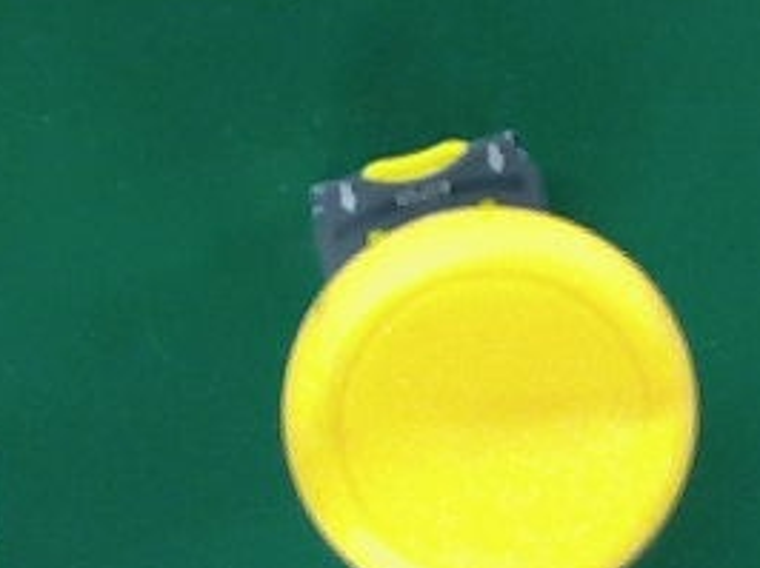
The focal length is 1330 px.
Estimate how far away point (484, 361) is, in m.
0.150
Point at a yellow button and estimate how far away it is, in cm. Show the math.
Position in the image: (490, 389)
Edge pixels: (284, 411), (695, 411)
Apparent span = 695 − 284 = 411 px
Physical span ≈ 4.7 cm
Depth = focal length × physical span / apparent span = 1330 × 4.7 / 411 = 15.2 cm
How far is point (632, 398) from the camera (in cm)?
15.0
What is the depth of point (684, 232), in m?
0.191
